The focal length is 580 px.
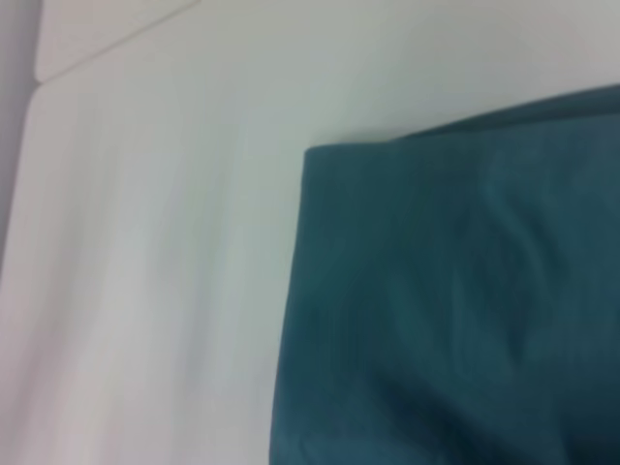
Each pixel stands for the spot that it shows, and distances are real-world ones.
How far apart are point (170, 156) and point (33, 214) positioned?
9.66 inches

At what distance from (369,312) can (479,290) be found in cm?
5.6

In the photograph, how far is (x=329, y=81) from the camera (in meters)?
0.363

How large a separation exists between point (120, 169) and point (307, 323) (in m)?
0.290

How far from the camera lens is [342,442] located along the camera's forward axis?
0.910 ft

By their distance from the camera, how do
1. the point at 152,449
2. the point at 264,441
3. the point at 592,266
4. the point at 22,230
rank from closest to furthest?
1. the point at 592,266
2. the point at 264,441
3. the point at 152,449
4. the point at 22,230

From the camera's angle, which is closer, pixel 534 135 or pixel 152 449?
pixel 534 135

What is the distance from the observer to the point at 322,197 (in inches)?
12.49

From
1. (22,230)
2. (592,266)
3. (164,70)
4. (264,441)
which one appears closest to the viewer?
(592,266)

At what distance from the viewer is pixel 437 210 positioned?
0.268 meters

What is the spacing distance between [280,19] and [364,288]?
217mm

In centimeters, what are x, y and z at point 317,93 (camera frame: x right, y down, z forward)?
(0.1, -8.9, 36.9)

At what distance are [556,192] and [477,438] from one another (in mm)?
103

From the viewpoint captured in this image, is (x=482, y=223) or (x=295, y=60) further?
(x=295, y=60)

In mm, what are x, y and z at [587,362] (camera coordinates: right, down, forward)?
(97, 45, 212)

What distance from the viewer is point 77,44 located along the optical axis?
628mm

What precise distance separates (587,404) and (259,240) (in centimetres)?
22.4

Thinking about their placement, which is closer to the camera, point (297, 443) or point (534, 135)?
point (534, 135)

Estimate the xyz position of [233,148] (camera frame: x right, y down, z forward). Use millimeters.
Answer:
(-58, -62, 415)

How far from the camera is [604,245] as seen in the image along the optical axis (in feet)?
0.712

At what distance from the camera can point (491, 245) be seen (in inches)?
9.78

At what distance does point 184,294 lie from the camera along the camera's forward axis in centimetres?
42.3

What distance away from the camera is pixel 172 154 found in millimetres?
467
